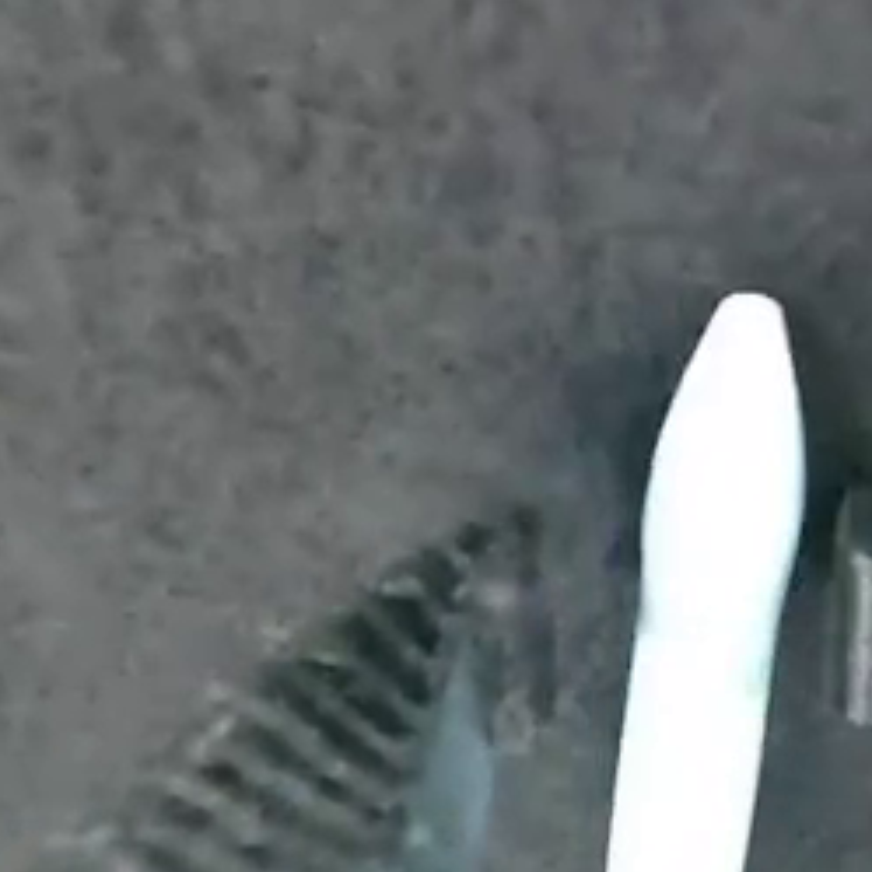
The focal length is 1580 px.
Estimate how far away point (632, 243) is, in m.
0.115
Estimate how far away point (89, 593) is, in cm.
13.7
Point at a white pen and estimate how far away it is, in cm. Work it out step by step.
Pixel: (726, 495)
Edge pixels: (622, 739), (758, 753)
Apparent span = √((758 − 622)² + (753 − 739)²) = 137 px
True span ≈ 1.1 cm
Depth = focal length × true span / apparent span = 1580 × 1.1 / 137 = 12.7 cm
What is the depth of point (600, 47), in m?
0.108
